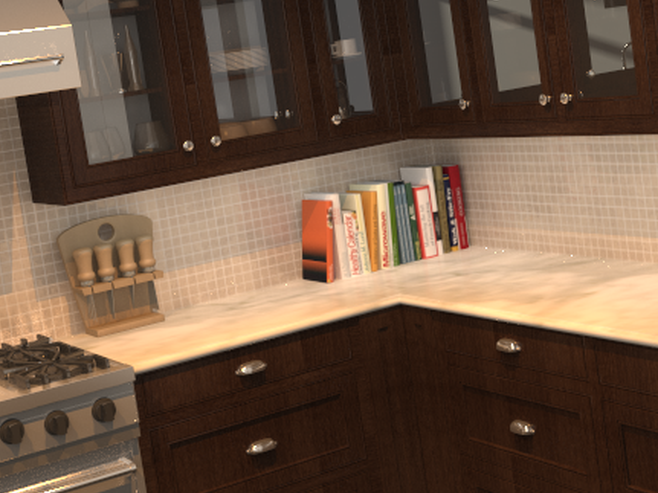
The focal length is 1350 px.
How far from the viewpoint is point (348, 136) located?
436 centimetres

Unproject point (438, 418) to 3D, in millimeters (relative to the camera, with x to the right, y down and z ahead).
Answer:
(330, 516, 4075)

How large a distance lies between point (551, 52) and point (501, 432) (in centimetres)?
108

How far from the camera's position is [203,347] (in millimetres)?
3796

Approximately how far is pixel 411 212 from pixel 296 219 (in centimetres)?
39

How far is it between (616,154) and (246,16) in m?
1.21

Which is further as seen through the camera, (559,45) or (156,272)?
(156,272)

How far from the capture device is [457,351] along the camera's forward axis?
3.93m

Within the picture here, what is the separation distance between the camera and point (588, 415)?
3472 millimetres

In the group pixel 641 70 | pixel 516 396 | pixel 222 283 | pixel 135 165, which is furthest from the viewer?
pixel 222 283

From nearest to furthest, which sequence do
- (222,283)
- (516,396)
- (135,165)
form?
(516,396) < (135,165) < (222,283)

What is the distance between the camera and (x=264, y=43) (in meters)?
4.20

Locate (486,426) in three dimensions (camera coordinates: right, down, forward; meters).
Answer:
(0.45, 0.52, 3.90)

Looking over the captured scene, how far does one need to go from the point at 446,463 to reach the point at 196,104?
132cm

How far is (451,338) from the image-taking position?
12.9ft

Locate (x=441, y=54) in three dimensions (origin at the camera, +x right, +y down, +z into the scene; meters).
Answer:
(0.36, -0.61, 4.22)

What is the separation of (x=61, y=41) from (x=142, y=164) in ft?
1.85

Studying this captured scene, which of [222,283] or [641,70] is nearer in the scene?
[641,70]

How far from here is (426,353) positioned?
406cm

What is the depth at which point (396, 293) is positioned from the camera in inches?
163

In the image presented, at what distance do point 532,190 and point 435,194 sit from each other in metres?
0.40

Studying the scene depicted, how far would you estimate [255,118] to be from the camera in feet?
13.8

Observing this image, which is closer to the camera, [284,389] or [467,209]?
[284,389]
